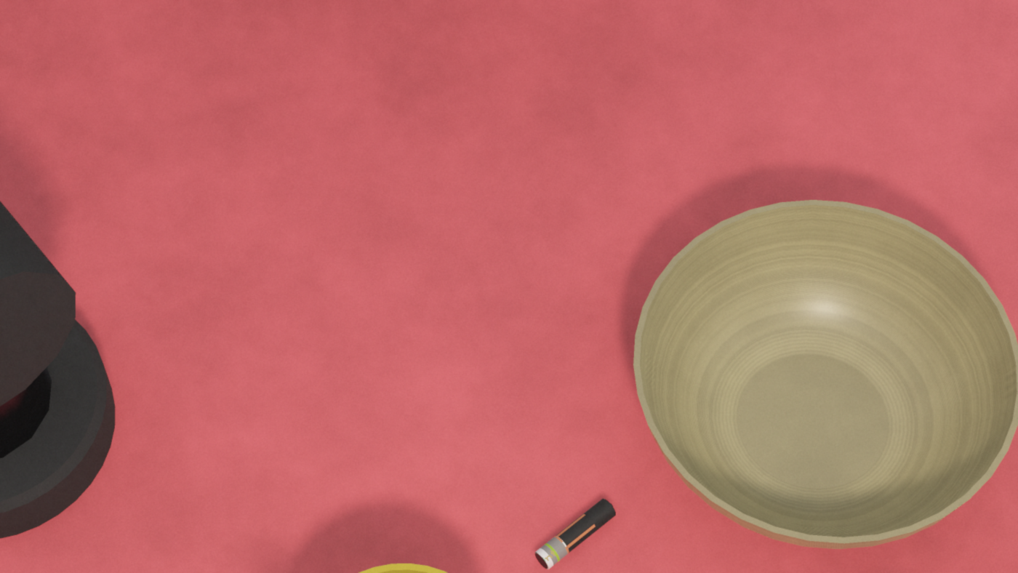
Depth reading at the battery at <575, 534>, in mm? Roughly is fine. around 1043 millimetres
distance from camera to the bowl at <827, 374>, in mm? Roughly is fine. around 1094 millimetres
What's the z-distance of pixel <827, 465> from the camera, in mm? Roughly is fine. around 1068 millimetres
Give me the depth of pixel <109, 285>. Measure in mm. Roughly is fine. around 1125 millimetres
For this image, is pixel <928, 397> less than 2300 millimetres away from the camera? Answer yes or no. yes
Estimate how far from the lens pixel <560, 334> is. Measure in mm. Roughly is fine. around 1110 millimetres
Compute the norm of the vector from the battery at <575, 534> to the bowl at <827, 374>. Measure in mm. Roughly is fine. around 157 millimetres
Camera distance of pixel <893, 278>, in mm? Roughly is fine. around 1089 millimetres
